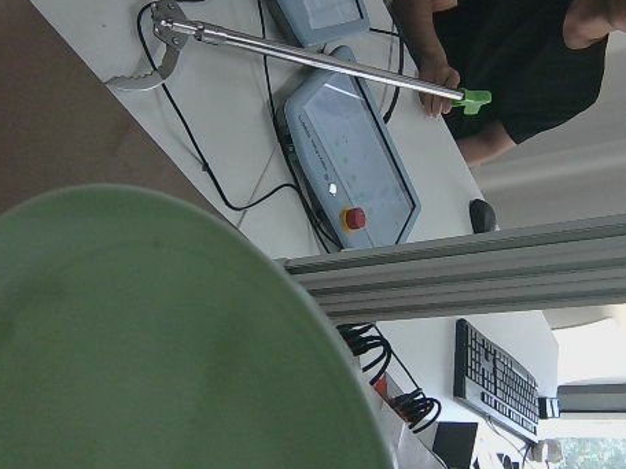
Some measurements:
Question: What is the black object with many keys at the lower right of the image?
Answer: A computer keyboard

Question: Give the depth of the surface at x=589, y=32 relative to the camera. Measure in centimeters. Digits only.
Answer: 137.3

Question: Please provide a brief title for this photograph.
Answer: Robotics workspace with person holding tool

Question: how much further is the surface at x=416, y=206 than the surface at x=175, y=309 from the cam
Measure in centimeters. Digits only.
Answer: 81.2

Question: Given the operator @ x=538, y=22 and the surface at x=304, y=173, return the one farther from the camera.
Answer: operator @ x=538, y=22

Question: What distance separates the surface at x=416, y=206 from the operator @ x=538, y=22? Measure in centimeters. Digits only.
Answer: 66.4

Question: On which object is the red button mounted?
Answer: The red button is mounted on the blue-grey control device lying on the white table.

